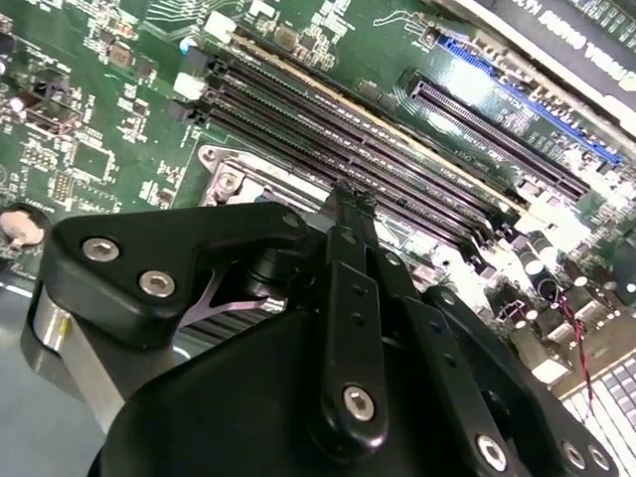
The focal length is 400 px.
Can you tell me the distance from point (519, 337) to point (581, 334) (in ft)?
0.098

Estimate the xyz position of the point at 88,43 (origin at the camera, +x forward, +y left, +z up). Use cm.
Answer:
(14.7, 8.6, 7.3)

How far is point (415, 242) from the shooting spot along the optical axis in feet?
0.634

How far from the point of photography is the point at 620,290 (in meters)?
0.195

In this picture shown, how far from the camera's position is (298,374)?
0.236 feet

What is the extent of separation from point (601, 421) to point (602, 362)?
0.027 m

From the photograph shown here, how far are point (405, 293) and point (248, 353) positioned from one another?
0.052 metres

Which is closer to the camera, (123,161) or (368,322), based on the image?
(368,322)

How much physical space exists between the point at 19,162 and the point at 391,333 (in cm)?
18.0

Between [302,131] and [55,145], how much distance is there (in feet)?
0.358

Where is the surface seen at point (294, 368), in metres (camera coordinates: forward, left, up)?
(0.073, 0.004, -0.024)

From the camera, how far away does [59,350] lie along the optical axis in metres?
0.075

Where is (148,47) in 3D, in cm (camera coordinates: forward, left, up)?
(14.8, 6.3, 7.2)

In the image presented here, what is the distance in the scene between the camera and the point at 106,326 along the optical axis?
0.069 metres

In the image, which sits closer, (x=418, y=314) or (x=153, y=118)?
(x=418, y=314)

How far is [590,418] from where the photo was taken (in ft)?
0.611

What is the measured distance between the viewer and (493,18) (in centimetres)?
7.9

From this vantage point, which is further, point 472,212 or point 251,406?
point 472,212

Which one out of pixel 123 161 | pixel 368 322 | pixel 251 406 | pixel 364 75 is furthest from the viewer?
pixel 123 161

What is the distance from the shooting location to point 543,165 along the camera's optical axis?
0.159m

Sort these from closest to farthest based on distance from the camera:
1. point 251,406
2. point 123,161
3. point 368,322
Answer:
1. point 251,406
2. point 368,322
3. point 123,161

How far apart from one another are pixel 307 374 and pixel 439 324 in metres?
0.038

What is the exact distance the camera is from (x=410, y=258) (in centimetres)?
19.8
